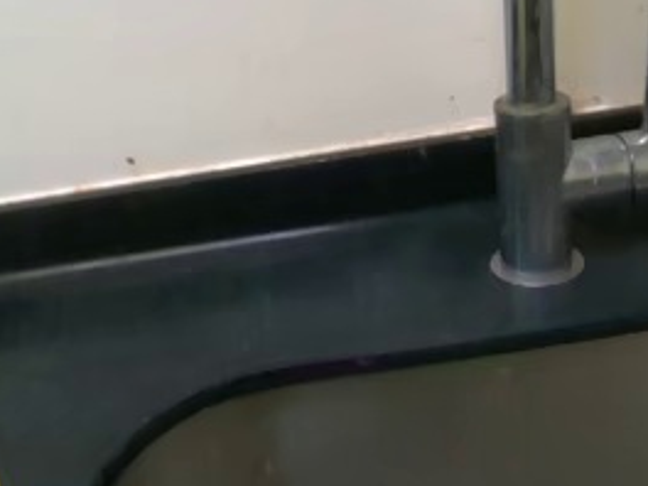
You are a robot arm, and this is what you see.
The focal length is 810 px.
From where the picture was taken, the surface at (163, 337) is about 43.3 cm away.
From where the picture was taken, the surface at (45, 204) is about 49.8 cm away.
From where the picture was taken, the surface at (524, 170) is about 40.6 cm away.
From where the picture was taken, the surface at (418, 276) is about 45.4 cm away.
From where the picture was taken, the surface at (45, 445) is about 37.1 cm away.
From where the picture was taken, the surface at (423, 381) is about 40.2 cm away.
